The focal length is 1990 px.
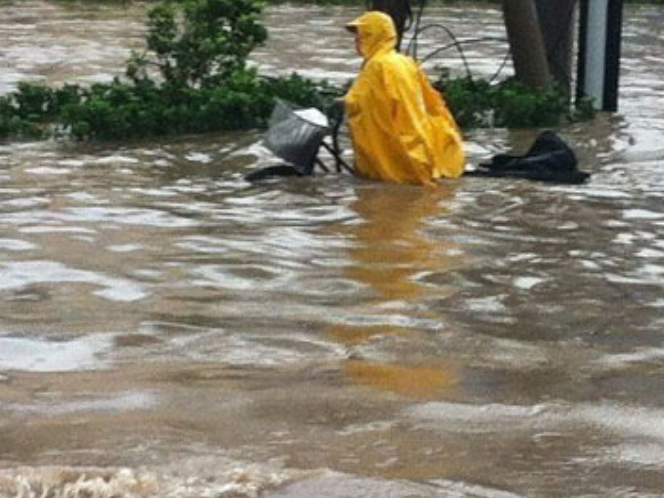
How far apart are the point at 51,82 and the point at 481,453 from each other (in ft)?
38.7

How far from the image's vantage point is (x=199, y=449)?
6.47 meters

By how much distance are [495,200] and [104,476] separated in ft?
20.5

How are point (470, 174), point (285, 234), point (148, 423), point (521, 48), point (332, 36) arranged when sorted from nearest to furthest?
point (148, 423) < point (285, 234) < point (470, 174) < point (521, 48) < point (332, 36)

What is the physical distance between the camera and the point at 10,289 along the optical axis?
29.3 feet

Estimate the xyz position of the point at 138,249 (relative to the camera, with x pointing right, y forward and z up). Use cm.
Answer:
(-97, 1001, 0)

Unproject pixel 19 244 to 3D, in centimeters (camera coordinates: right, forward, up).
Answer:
(-157, 1001, 2)

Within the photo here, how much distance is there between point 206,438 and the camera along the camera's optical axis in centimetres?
662

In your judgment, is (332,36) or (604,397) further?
(332,36)

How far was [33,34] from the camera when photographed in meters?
22.1

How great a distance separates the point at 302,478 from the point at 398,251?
4.13 meters

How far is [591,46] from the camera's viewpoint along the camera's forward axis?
16360mm

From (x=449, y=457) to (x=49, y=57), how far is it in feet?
45.7

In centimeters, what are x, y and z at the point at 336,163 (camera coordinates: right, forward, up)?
(3, 1276, 55)

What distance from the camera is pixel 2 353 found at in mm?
7721

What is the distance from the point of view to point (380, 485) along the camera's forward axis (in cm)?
616

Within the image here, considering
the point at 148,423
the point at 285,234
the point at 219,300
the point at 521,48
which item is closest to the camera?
the point at 148,423

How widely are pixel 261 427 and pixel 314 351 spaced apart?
116cm

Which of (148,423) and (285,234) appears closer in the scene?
(148,423)

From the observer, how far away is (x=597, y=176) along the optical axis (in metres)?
13.2

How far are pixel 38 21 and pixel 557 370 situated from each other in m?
16.9

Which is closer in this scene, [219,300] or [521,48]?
[219,300]

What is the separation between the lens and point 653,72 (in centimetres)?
2002
